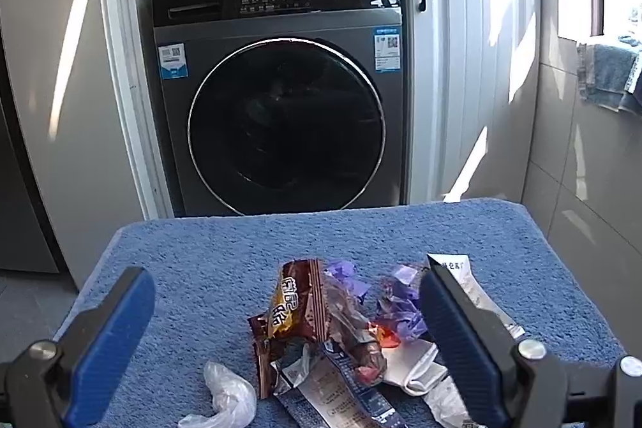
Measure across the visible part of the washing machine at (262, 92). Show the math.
True size ≈ 59.3 cm
Edges: (162, 100), (404, 83)
Size in the image = sqrt((404 - 162)^2 + (100 - 83)^2) = 243 px
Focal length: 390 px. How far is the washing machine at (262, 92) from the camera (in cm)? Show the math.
Depth = focal length * true size / size in the image = 390 * 59.3 / 243 = 95.2 cm
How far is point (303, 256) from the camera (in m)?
0.465
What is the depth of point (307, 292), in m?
0.289
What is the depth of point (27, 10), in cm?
74.8
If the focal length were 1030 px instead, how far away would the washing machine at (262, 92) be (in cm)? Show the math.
Depth = focal length * true size / size in the image = 1030 * 59.3 / 243 = 251.4 cm
